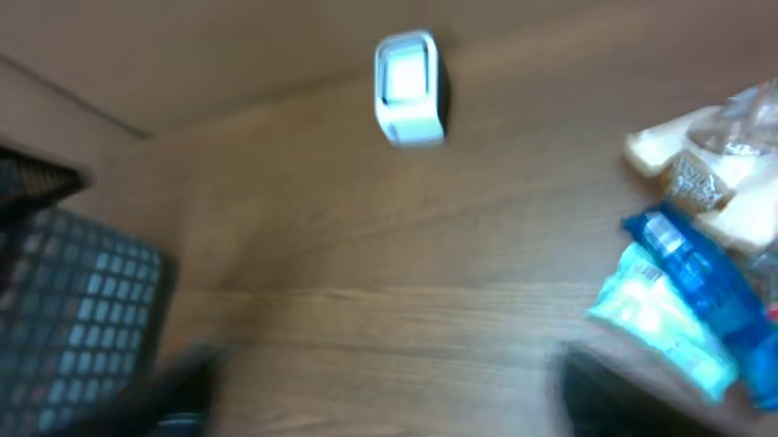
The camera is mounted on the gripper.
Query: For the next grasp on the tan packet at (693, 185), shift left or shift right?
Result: Right, as far as I can tell.
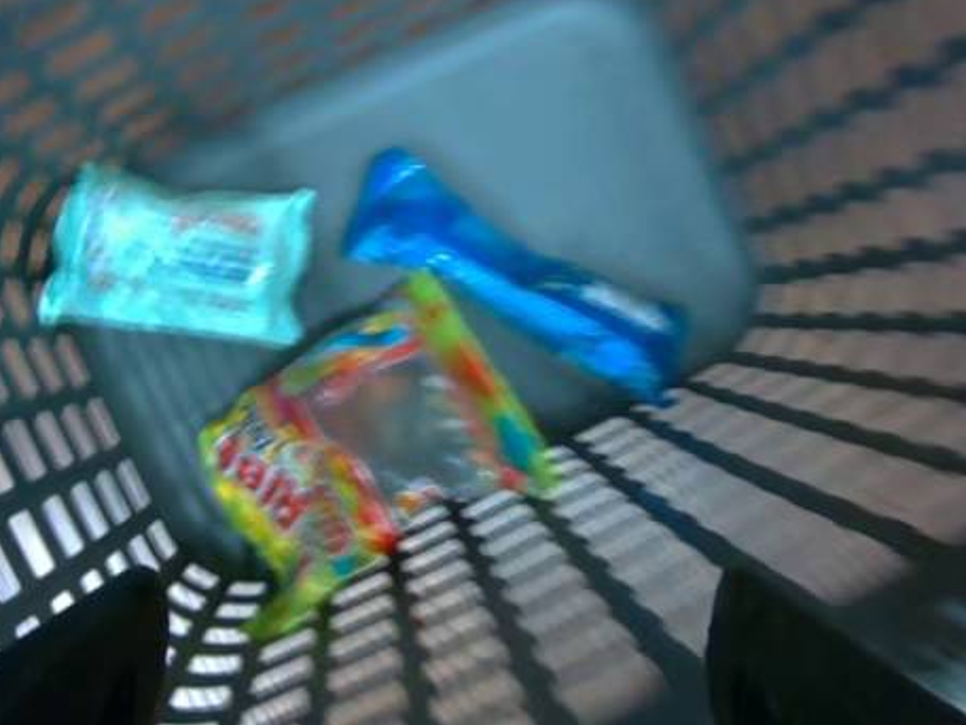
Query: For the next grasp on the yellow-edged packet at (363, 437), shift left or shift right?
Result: Left, as far as I can tell.
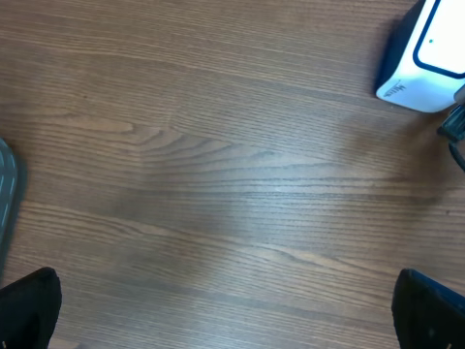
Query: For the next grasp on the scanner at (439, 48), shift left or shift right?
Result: Right, as far as I can tell.
